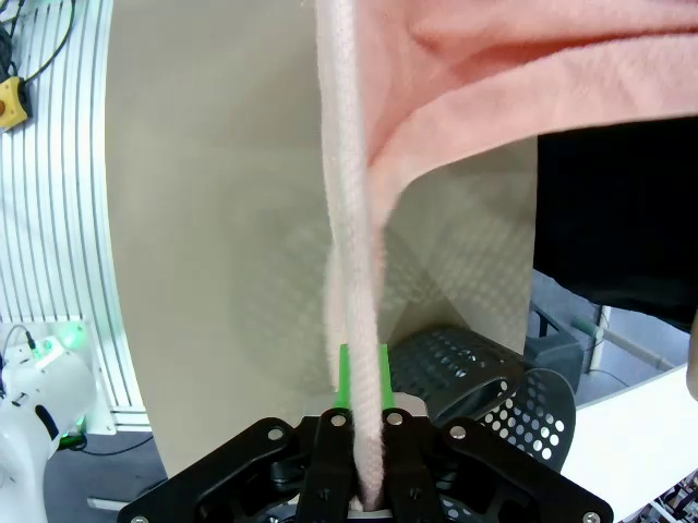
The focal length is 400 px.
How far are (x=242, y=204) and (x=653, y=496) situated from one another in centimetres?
153.3

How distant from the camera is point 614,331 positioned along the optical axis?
1717 mm

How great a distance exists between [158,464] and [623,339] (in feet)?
7.641

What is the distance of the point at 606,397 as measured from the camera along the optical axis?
708mm

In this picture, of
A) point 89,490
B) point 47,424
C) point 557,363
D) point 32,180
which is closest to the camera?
point 47,424

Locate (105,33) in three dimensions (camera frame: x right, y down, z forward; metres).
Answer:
(-0.414, -0.398, 0.486)

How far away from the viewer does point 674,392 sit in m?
0.761

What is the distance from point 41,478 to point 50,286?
341 mm

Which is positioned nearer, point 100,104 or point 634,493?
point 100,104

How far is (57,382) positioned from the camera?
0.506 meters

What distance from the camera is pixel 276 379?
53.0 centimetres

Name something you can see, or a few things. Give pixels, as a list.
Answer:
- towel (354, 239)

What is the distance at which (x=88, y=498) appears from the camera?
1.488 metres

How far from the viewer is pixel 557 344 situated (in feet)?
4.065

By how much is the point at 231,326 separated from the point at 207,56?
0.351 meters

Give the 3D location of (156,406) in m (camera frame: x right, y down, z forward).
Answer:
(-0.285, 0.203, 0.506)

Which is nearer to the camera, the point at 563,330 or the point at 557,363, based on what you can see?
the point at 557,363

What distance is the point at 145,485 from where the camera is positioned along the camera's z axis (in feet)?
5.002
